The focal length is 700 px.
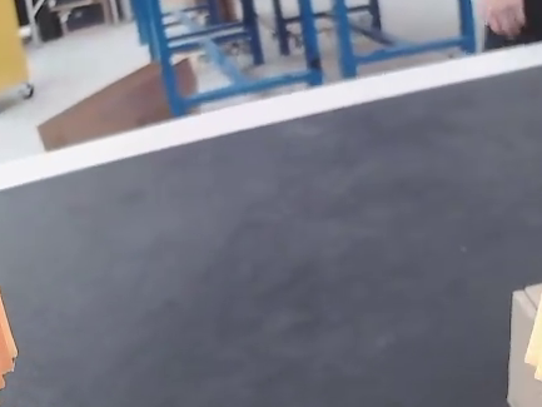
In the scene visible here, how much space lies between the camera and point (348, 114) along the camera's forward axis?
964mm

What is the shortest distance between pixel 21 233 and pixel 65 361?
288 mm

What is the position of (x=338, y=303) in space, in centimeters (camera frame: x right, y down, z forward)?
(5.4, 8.0, 54.4)

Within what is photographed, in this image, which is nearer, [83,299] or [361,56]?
[83,299]

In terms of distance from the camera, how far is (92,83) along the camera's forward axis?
15.514 ft

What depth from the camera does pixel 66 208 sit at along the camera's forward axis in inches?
32.12

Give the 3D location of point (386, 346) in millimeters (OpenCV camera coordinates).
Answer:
(83, 103, 484)

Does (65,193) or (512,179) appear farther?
(65,193)

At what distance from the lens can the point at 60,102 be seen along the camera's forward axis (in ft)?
14.448

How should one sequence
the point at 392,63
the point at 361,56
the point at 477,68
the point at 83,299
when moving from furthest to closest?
1. the point at 392,63
2. the point at 361,56
3. the point at 477,68
4. the point at 83,299

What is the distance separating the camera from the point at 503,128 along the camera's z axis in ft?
2.719

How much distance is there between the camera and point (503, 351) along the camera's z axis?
45.1 centimetres

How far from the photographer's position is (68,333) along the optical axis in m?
0.562

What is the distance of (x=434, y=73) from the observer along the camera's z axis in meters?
1.088

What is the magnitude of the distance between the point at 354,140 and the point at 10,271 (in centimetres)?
44.9

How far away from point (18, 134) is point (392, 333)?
3.808 metres

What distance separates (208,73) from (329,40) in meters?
0.891

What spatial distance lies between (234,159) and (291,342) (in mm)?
402

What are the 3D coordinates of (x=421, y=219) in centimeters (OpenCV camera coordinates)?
(14.3, 1.6, 64.9)

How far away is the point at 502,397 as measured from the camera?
1.343 feet

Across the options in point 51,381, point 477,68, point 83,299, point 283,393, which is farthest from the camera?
point 477,68

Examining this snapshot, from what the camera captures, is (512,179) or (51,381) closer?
(51,381)

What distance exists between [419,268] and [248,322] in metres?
0.152
